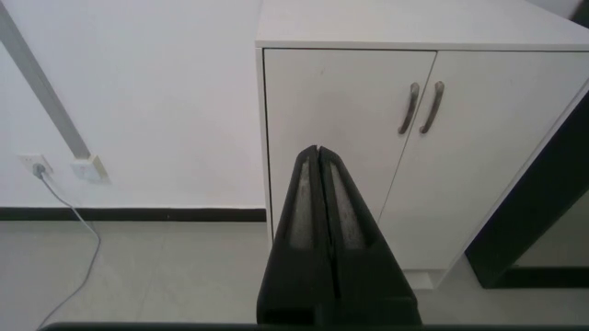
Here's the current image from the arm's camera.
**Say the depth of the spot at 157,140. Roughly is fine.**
Close to 94 centimeters.

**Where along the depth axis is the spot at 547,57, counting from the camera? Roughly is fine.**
The camera is 47 centimeters from the spot at 547,57.

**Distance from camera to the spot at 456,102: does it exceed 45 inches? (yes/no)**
no

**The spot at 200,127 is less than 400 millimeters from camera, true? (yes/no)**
no

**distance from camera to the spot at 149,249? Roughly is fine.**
The camera is 112 centimeters from the spot at 149,249.

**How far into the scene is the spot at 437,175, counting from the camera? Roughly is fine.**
Approximately 64 centimeters.

